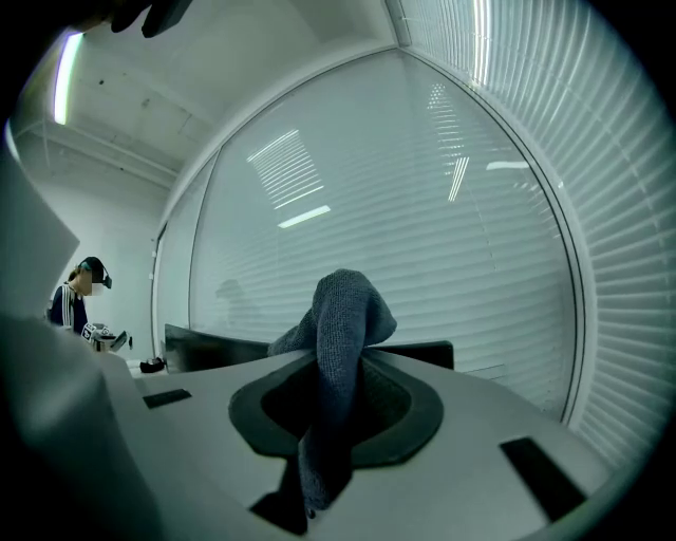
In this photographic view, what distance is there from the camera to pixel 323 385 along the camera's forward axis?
0.264 feet

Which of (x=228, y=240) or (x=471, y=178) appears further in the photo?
(x=228, y=240)

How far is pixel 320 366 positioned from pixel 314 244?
308 millimetres

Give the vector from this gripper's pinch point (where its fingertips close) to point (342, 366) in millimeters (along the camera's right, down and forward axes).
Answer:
(9, 2, -24)

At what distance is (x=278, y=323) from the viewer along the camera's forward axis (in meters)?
0.38

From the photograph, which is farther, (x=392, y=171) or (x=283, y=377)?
(x=392, y=171)

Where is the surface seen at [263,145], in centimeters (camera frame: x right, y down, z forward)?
(-34.0, -55.4, 56.9)

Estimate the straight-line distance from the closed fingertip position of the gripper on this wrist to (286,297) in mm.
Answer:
300

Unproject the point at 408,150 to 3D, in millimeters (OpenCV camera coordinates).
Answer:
(157, -271, 300)

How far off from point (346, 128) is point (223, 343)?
0.59m

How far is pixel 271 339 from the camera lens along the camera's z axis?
0.38 meters

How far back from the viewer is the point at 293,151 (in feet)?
1.52

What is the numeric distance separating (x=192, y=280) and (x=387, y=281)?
3.097 ft

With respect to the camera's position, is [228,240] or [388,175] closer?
[388,175]

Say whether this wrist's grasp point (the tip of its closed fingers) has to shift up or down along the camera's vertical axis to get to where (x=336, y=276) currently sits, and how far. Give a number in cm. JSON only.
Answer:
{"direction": "up", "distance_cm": 4.8}

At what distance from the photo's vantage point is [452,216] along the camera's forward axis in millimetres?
250

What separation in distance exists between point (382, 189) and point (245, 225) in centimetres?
46.1

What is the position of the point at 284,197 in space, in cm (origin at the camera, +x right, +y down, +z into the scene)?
(-16.3, -21.4, 43.8)

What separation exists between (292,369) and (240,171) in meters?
0.86

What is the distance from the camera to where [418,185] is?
0.28 meters

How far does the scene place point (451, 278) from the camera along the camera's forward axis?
240 mm

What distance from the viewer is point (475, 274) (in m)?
0.22

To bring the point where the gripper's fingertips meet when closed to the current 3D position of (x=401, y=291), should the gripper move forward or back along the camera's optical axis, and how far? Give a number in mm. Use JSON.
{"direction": "forward", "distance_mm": 167}

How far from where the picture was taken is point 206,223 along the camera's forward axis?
2.225 feet

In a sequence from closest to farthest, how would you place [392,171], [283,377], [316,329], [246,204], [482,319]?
[283,377], [316,329], [482,319], [392,171], [246,204]

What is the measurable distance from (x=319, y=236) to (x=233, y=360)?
0.955ft

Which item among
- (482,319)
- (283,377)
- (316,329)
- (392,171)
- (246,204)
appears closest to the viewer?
(283,377)
